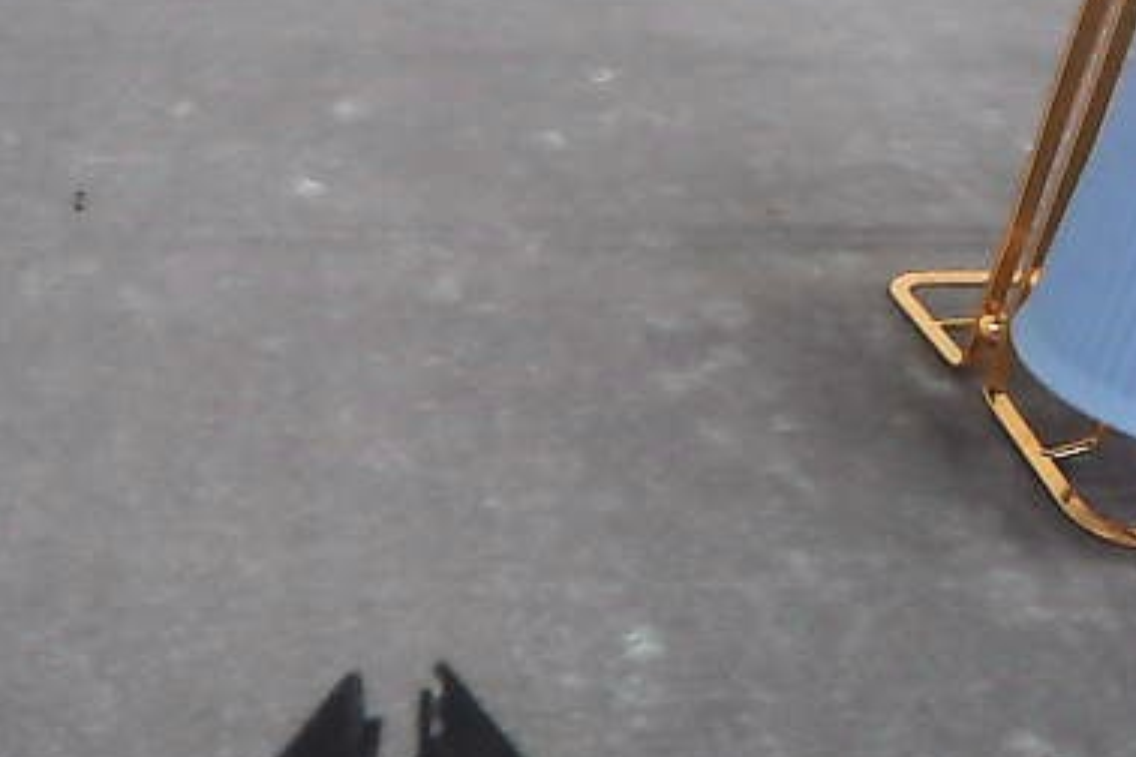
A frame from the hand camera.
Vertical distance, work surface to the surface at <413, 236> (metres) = 0.000
